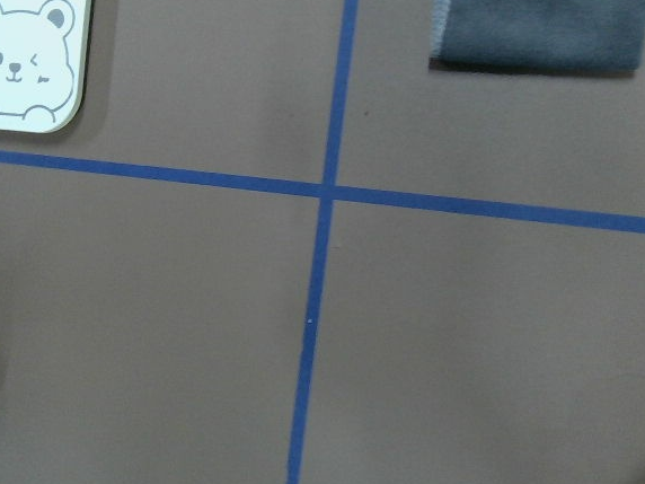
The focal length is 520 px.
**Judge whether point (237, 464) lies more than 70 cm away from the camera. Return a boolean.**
false

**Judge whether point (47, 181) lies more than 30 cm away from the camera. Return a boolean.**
true

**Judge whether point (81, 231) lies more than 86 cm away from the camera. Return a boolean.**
false

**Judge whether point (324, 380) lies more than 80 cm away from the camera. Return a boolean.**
false

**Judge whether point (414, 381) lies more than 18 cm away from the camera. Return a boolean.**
true

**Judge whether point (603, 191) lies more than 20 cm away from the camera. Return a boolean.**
true

